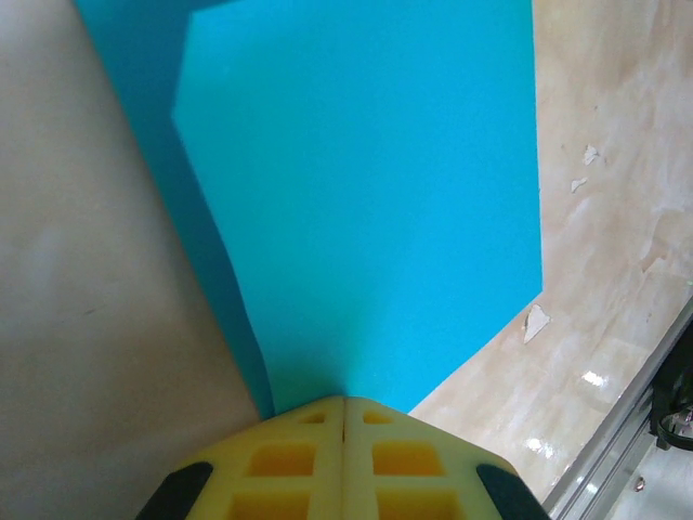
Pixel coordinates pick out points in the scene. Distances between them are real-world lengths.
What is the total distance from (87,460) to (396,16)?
0.09 metres

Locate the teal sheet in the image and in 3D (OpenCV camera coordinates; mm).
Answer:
[357, 195], at (3, -13, 79)

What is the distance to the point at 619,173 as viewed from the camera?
154 millimetres

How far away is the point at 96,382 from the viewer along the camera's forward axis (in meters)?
0.06

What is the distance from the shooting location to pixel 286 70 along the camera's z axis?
0.07 meters

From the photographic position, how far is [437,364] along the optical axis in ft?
0.36

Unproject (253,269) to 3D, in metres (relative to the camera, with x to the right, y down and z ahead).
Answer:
(-0.014, 0.001, 0.070)

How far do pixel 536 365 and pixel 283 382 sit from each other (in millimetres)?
107

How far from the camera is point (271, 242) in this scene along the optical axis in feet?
0.23

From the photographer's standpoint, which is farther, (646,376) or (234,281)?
(646,376)

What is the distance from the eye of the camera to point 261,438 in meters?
0.07

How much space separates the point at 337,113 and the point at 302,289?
31 millimetres

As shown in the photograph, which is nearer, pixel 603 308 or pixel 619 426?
pixel 603 308

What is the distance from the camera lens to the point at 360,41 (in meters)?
0.07

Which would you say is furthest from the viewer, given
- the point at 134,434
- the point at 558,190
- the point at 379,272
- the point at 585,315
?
the point at 585,315

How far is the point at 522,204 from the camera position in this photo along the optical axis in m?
0.12

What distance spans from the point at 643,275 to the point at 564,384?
0.07 meters

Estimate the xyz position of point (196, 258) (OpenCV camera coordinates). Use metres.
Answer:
(-0.022, -0.001, 0.066)
